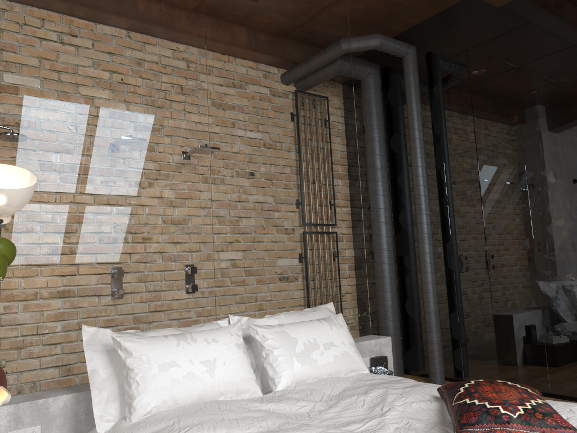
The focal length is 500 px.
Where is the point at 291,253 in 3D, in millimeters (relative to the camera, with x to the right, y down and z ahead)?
(19, 270, 3660)

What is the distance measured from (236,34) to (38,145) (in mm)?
1617

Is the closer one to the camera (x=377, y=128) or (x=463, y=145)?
(x=463, y=145)

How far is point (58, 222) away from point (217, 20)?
179 cm

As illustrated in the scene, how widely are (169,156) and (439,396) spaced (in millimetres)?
2081

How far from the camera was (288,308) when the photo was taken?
3.59 m

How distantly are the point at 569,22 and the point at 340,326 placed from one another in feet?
9.32

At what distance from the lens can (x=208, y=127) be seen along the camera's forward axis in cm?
337

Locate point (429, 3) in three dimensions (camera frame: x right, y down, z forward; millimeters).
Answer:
(1265, -1914, 4496)

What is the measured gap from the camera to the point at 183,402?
237 centimetres

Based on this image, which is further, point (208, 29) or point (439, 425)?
point (208, 29)

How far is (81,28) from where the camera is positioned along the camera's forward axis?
9.64 ft

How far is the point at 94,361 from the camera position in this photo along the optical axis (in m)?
2.45

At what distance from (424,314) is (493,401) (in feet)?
9.76

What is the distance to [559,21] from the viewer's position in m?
3.79

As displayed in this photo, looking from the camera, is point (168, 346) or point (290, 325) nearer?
point (168, 346)

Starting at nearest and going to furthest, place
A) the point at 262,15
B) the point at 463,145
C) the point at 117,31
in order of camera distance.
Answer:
the point at 117,31, the point at 262,15, the point at 463,145

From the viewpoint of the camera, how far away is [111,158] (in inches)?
116

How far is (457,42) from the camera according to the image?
4505 millimetres

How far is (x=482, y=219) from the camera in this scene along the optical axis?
4.26 meters

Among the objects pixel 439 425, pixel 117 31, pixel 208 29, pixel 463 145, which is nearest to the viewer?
pixel 439 425

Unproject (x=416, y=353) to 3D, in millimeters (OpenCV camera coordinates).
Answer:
(1227, 1313, 4782)

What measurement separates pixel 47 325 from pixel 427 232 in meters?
3.13
